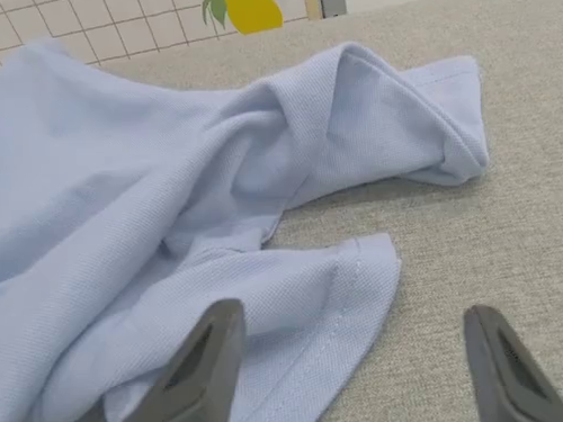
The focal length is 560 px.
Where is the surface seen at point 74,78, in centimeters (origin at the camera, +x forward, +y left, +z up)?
(31.6, 11.0, 7.0)

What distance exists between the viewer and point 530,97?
267mm

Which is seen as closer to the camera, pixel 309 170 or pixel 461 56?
pixel 309 170

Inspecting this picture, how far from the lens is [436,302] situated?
18.3 cm

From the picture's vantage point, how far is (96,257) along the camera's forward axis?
178 mm

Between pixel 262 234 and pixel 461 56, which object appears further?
pixel 461 56

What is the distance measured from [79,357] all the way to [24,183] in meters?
0.130

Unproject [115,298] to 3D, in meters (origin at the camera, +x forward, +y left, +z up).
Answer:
(0.180, 0.053, -0.028)

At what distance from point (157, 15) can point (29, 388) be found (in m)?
0.830

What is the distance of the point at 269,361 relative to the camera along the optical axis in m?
0.172

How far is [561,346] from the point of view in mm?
163

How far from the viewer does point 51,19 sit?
35.49 inches

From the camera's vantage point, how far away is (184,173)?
0.195 meters

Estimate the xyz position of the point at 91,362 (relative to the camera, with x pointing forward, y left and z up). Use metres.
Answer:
(0.161, 0.054, -0.044)

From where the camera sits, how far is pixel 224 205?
0.691 feet

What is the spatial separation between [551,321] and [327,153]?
0.324ft

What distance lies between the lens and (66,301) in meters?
0.169

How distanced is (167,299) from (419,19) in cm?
27.9

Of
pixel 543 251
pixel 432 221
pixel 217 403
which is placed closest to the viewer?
pixel 217 403

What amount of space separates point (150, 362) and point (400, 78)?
0.434ft

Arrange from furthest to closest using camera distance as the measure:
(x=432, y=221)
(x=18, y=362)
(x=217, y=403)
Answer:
(x=432, y=221), (x=18, y=362), (x=217, y=403)

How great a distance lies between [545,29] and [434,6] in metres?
0.086
